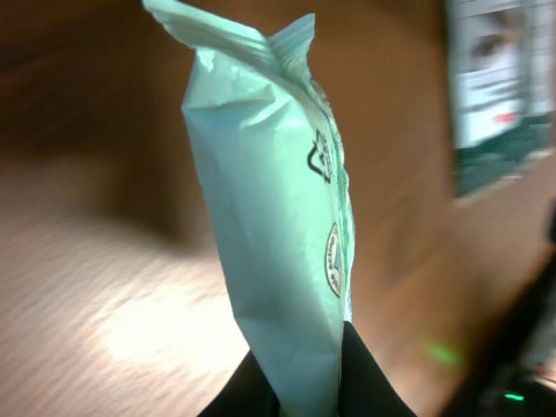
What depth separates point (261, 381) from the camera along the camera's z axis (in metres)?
0.070

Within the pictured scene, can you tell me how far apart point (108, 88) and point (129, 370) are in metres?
0.125

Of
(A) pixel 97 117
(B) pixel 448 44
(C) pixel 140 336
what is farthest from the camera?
(B) pixel 448 44

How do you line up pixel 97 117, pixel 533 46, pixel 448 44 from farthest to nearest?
pixel 533 46 > pixel 448 44 > pixel 97 117

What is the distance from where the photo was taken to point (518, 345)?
1.126 ft

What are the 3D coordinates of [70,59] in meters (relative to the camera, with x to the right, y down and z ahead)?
(-0.077, -0.055, 0.144)

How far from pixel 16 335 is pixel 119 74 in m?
0.110

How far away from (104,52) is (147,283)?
9.8 centimetres

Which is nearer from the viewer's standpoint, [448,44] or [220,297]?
[220,297]

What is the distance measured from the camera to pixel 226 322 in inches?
7.87

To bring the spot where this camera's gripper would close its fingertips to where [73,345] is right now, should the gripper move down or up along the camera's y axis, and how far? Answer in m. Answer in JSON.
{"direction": "down", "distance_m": 0.024}

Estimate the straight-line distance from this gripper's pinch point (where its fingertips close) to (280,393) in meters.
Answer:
0.030

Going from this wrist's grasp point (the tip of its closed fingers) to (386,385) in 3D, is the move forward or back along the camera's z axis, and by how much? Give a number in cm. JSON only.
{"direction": "back", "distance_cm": 3.3}

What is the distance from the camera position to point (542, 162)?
1.132 ft

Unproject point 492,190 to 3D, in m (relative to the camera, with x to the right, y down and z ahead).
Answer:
(0.185, -0.015, 0.310)

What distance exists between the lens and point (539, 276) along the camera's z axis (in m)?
0.390

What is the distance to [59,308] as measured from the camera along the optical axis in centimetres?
15.8

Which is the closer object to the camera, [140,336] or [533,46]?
[140,336]

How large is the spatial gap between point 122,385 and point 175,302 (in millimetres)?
43

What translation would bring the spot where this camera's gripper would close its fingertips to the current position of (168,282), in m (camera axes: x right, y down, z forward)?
(-0.056, 0.001, 0.084)

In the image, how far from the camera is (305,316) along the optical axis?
6.3 cm

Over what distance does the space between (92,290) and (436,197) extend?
0.747 feet

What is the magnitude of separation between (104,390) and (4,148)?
0.111 metres

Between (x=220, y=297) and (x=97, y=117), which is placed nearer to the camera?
(x=97, y=117)

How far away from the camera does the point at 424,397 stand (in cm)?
31.3

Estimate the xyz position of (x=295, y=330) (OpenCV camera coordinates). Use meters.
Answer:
(0.003, 0.021, 0.063)

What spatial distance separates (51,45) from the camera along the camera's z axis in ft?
0.459
